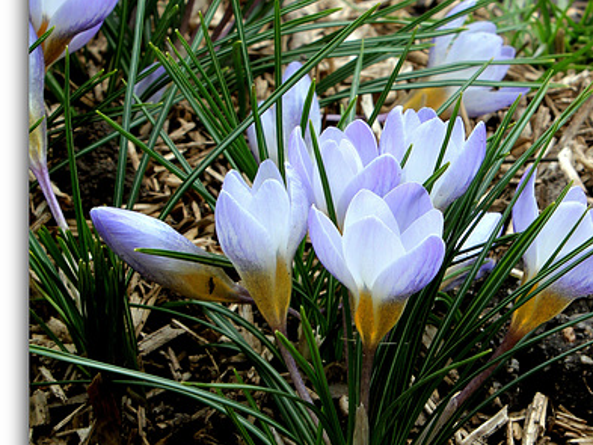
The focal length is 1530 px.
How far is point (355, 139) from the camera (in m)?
0.416
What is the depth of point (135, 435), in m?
0.487
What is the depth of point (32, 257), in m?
0.465
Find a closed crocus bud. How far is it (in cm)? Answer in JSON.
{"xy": [39, 128], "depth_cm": 47.4}
